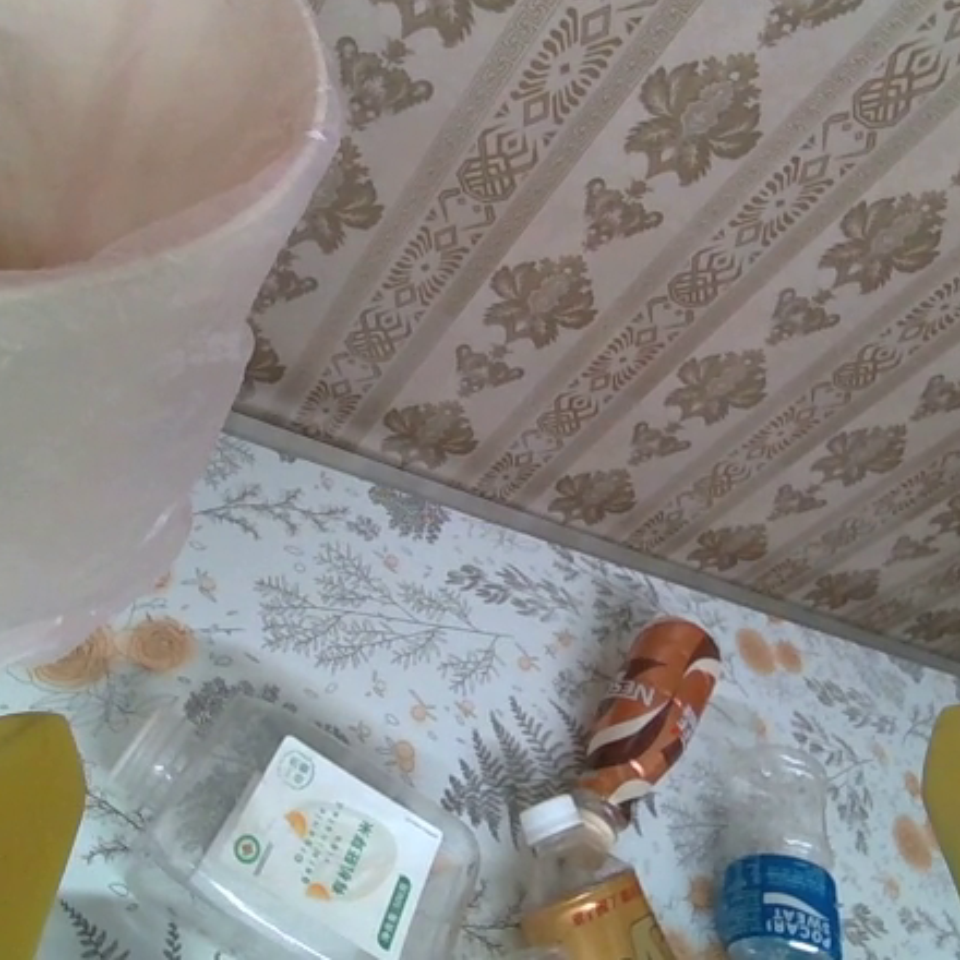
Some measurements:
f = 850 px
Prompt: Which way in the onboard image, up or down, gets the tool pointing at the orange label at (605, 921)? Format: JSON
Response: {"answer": "down"}

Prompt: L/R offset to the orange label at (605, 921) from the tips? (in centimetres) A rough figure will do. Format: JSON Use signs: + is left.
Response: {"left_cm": -5}

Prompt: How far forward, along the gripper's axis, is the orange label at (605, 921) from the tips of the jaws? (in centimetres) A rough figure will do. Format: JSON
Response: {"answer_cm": 19}

